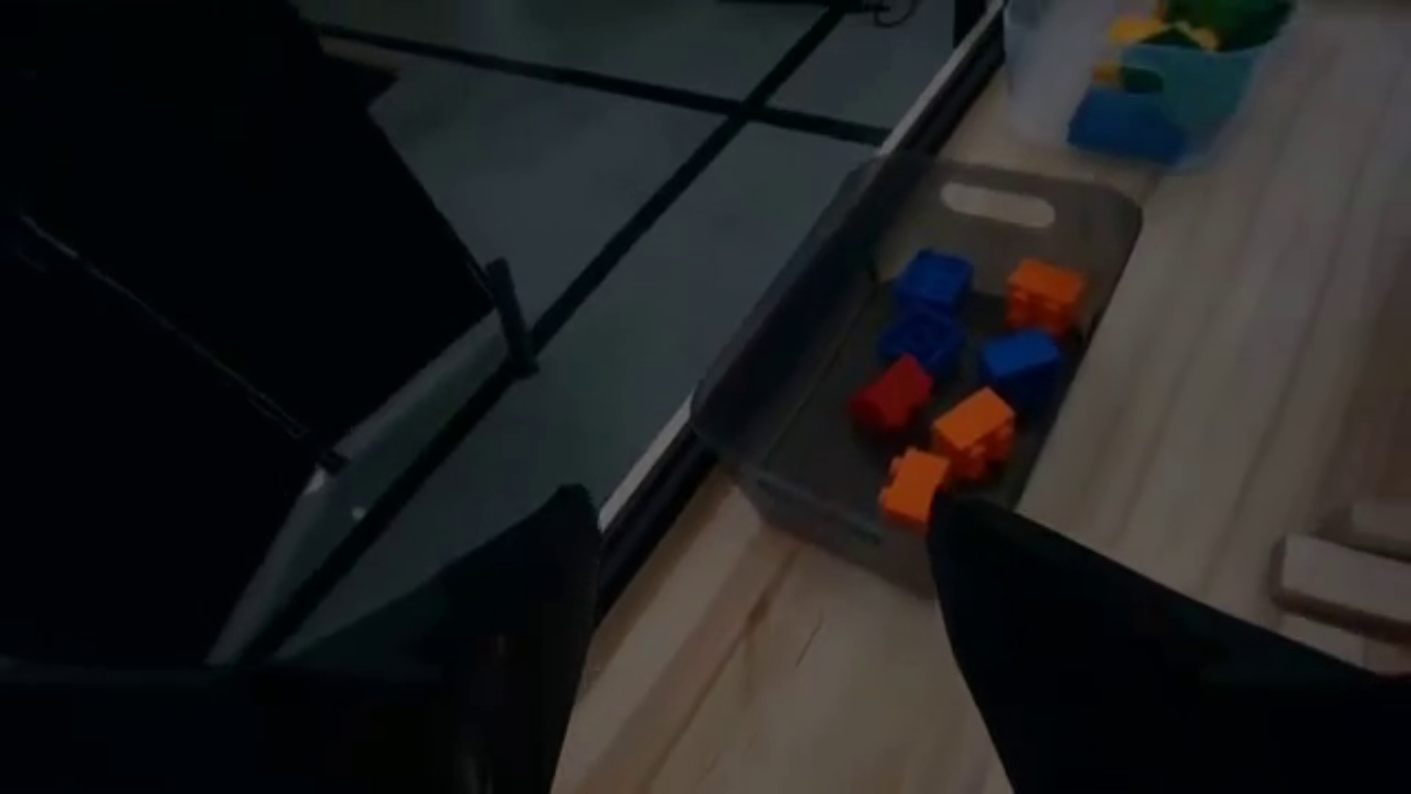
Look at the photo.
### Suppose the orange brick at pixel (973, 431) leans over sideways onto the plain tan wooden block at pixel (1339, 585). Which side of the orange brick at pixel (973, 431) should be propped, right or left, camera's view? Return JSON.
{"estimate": "right"}

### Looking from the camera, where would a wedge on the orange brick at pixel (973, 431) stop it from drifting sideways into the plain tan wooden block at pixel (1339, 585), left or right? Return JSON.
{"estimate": "right"}

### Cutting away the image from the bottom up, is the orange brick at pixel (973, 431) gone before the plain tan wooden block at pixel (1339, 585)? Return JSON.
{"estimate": "no"}

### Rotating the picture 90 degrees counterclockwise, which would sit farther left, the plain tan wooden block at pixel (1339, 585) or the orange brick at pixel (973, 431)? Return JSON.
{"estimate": "the orange brick"}

